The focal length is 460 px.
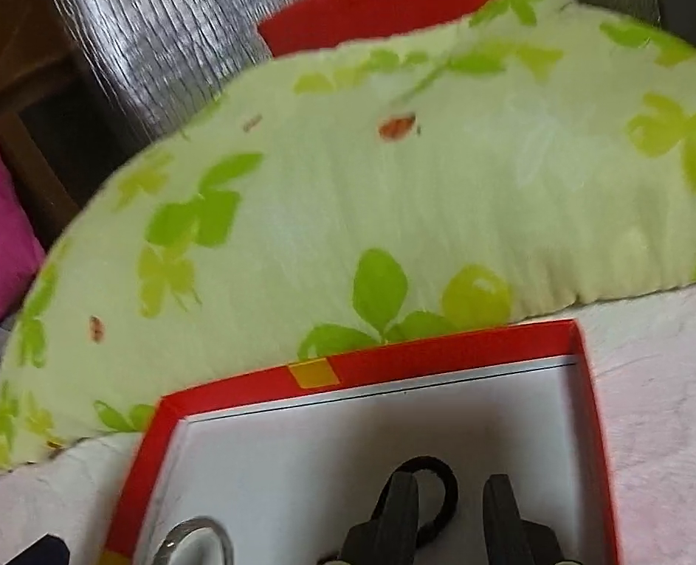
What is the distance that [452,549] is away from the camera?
5.99 inches

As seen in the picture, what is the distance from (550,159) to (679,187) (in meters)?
0.07

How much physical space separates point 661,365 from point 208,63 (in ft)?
2.80

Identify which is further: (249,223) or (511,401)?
(249,223)

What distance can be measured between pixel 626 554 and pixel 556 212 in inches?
5.99

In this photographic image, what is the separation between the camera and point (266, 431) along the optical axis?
251 millimetres

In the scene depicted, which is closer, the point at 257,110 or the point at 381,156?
the point at 381,156

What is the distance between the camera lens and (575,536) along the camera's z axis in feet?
0.44

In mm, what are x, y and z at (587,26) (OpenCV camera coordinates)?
(184, -231, 305)

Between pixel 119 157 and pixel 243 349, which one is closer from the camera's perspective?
pixel 243 349

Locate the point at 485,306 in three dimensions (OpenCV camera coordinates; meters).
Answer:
(0.068, 0.011, 0.218)

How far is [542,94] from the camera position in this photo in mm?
209

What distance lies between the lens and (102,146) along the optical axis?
85.6 cm

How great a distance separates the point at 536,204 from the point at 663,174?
66 millimetres

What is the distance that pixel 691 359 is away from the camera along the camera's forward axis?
0.17 m

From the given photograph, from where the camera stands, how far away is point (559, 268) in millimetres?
200

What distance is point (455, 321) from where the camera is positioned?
22.5 centimetres
